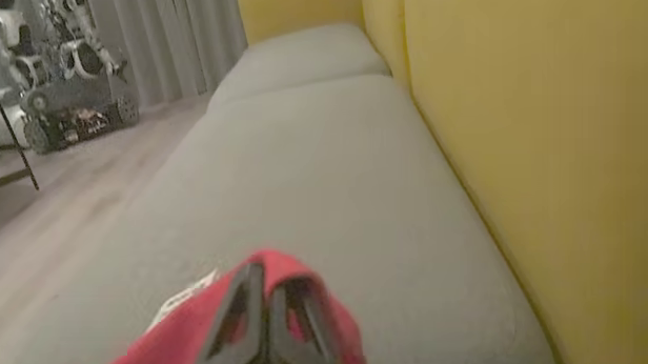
**Tell me how far into the scene the spot at [79, 204] sits, measured from the camera. Roughly is fine.**
200 centimeters

**From where this photo was taken, how far away is the spot at [153, 140]? Roughly is fine.**
273 centimeters

**Which object, the spot at [61, 175] or the spot at [88, 96], has more distance to the camera?**
the spot at [88, 96]

**Looking at this photo, what's the depth of the spot at [29, 155]? Roughly is fine.**
301 centimeters

**the depth at the spot at [76, 130]? Roughly is fine.**
302 centimeters

**Depth to the spot at [497, 55], please. Roughly is fine.**
63 centimeters

**How far would I have to move to get from the spot at [61, 175] to the spot at [79, 204] in a straight line? Roughly is fine.**
56 centimeters

